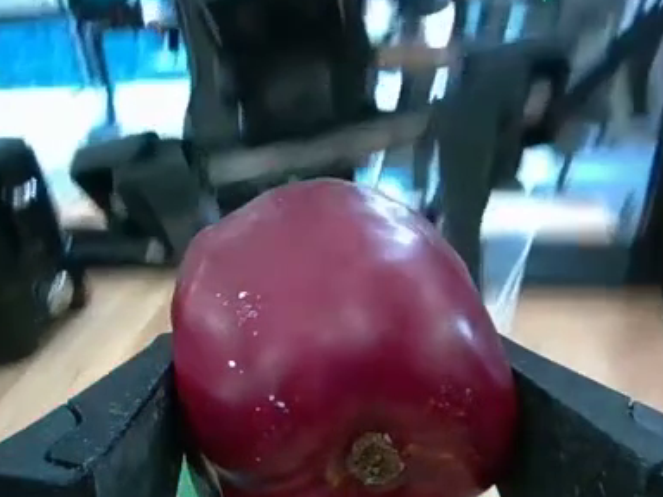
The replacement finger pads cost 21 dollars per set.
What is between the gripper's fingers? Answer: A shiny, round, dark-red object that looks like a fruit is between them.
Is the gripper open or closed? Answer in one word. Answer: Closed
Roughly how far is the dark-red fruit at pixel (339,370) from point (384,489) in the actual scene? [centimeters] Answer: 2.1 centimetres
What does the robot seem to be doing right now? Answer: It seems to be picking up or moving an object with its gripper.
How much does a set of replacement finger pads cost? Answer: 21 dollars
